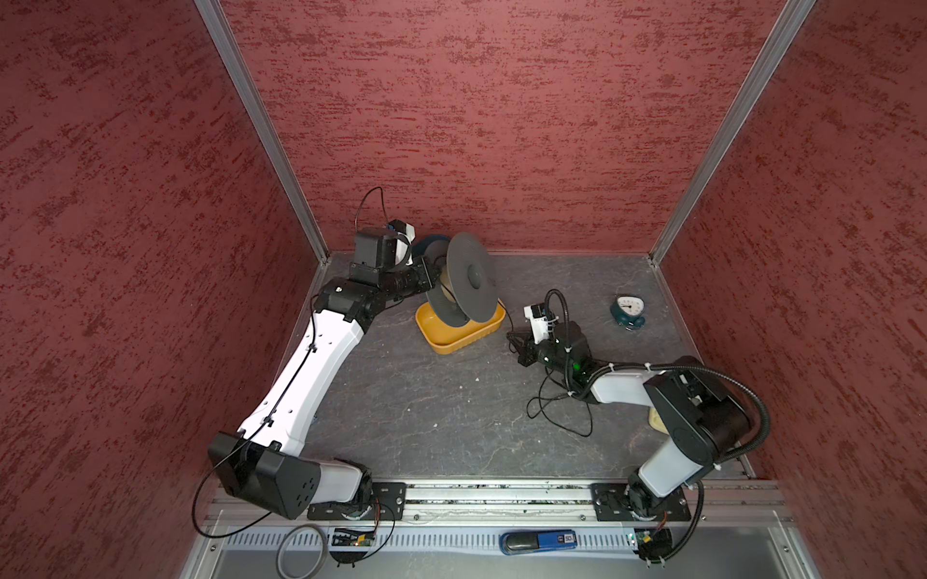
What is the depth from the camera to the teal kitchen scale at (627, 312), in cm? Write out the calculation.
Actual size ≈ 11.0 cm
Edge pixels: (627, 294), (627, 330)
Size in pixels = 330 - 294 = 36 px
Focal length ≈ 350 px
Depth = focal length · actual size / size in pixels = 350 · 11.0 / 36 = 106.9 cm
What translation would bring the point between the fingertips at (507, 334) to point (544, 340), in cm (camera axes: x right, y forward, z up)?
8.1, -8.0, -0.5
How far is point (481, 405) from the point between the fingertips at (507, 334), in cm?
19.5
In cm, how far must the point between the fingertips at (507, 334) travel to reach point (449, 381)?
20.6
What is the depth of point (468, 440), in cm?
84.4
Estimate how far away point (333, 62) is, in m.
0.80
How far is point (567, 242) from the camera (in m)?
1.24
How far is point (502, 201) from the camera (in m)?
1.09
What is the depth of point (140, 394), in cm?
59.1
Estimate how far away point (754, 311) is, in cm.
84.1
